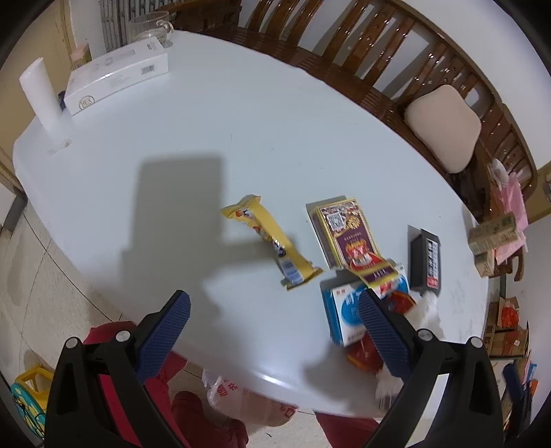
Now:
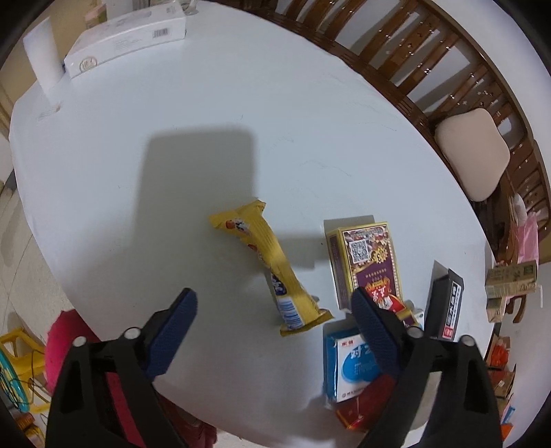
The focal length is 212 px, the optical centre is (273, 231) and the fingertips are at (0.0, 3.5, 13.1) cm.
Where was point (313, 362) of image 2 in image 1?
[317, 310]
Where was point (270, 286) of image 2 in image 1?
[273, 255]
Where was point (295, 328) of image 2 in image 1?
[297, 282]
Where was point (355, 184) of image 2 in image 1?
[327, 173]
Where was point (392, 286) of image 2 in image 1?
[369, 245]
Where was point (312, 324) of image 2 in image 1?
[310, 278]
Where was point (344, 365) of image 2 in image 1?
[342, 311]
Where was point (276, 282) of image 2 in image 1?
[277, 248]
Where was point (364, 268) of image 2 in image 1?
[342, 233]
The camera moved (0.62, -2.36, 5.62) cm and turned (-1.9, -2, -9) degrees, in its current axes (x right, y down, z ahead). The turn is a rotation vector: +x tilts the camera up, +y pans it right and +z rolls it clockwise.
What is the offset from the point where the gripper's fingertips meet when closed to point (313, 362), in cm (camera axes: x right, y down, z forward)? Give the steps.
In image 1: (317, 310)
Lens distortion: too large to triangulate
Depth by eye ≈ 15.1 cm
Right of the camera ≈ 3.3 cm
Down from the camera ≈ 11.0 cm
From the fingertips = (right, down, depth) - fingertips = (3.3, 11.0, 15.1) - (0.0, 3.5, 13.1) = (3.3, 7.5, 2.0) cm
Between the fingers? no
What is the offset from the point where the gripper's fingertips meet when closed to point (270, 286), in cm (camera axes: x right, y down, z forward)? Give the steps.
In image 1: (273, 255)
Lens distortion: small
Corrected for the turn = (273, 255) rotated by (1.9, 2, 9) degrees = (277, 248)
Parallax in y = 248 - 286 = -38 px
Pixels from centre = 248 - 231 = 17 px
Depth = (focal length · move down - pixels from centre · move ahead) / parallax = (212 · (-2.36) - 17 · 5.62) / (-38) = (-500.32 - 95.54) / (-38) = -595.86 / (-38) = 15.7 cm
Right of the camera = (x - centre x) · depth / focal length = (270 - 273) · 15.7 / 212 = -0.2 cm
Down from the camera = (y - centre y) · depth / focal length = (286 - 231) · 15.7 / 212 = 4.1 cm
From the fingertips = (right, down, depth) - fingertips = (-0.2, 4.1, 15.7) - (0.0, 3.5, 13.1) = (-0.2, 0.6, 2.6) cm
Between the fingers? no
